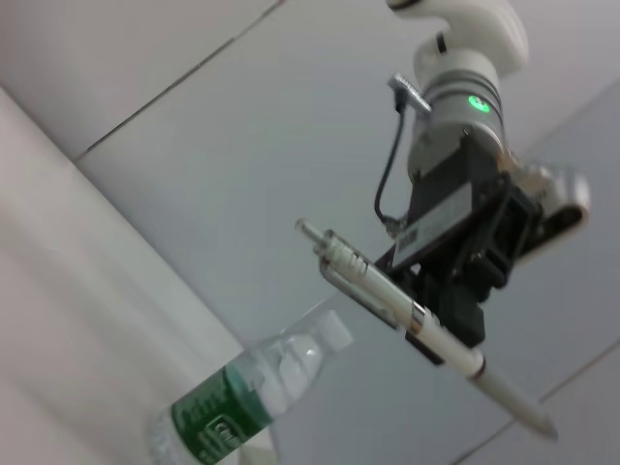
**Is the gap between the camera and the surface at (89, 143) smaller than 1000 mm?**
Yep.

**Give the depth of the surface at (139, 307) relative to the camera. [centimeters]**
~64.9 cm.

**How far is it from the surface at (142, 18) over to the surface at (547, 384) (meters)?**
~0.632 m.

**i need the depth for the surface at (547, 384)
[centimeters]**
~60.7 cm.

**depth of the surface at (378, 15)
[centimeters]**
~80.3 cm.

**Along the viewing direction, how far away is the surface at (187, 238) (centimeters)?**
~86.8 cm.

